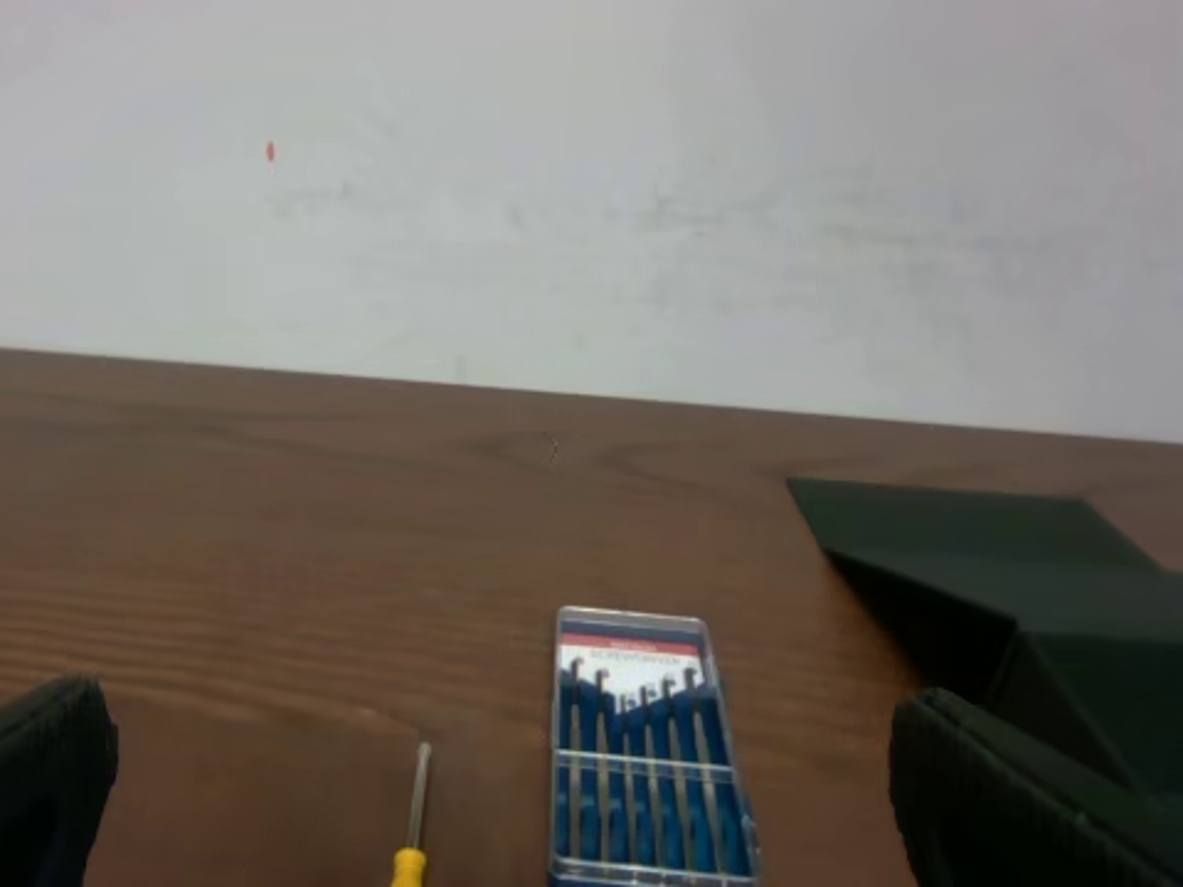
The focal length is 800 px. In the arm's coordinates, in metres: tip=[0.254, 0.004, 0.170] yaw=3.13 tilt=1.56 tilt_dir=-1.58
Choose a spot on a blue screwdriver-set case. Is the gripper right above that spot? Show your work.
Blue screwdriver-set case: pixel (651, 814)
Going straight down, the gripper lands: below the picture
Gap right in the picture: about 0.062 m
Gap up in the picture: about 0.122 m
Picture right, in the arm's axes = (cos(yaw), sin(yaw)) = (cos(3.13), sin(3.13)) = (-1.000, 0.012)
Picture up, in the arm's axes = (-sin(yaw), cos(yaw)) = (-0.012, -1.000)
Move = gap right * picture right + gap up * picture up = 0.062 * (-1.000, 0.012) + 0.122 * (-0.012, -1.000) = (-0.063, -0.121) m
Goal = tip + move = (0.254, 0.004) + (-0.063, -0.121) = (0.191, -0.117) m
Distance to move = sqrt((-0.063)^2 + (-0.121)^2) = 0.136 m
Lined up (within 0.02 m)? 0.136 >= 0.02, so no
